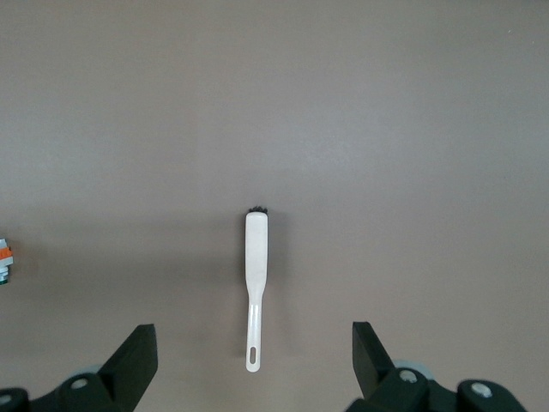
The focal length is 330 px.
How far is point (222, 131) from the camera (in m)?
0.616
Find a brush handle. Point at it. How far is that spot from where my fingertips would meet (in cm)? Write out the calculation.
Where the fingertips would meet: at (254, 328), depth: about 16.4 cm
Brush handle: at (254, 311), depth: about 58.4 cm
Forward = object depth - fingertip depth = 58.4 - 16.4 = 42.0 cm
Right of the fingertips: about -2.8 cm
Down from the fingertips: about 12.3 cm
Straight-line distance = sqrt(forward^2 + right^2 + down^2) = sqrt(42.0^2 + (-2.8)^2 + 12.3^2) = 43.9 cm
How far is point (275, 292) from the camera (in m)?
0.647
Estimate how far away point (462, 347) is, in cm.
65.7
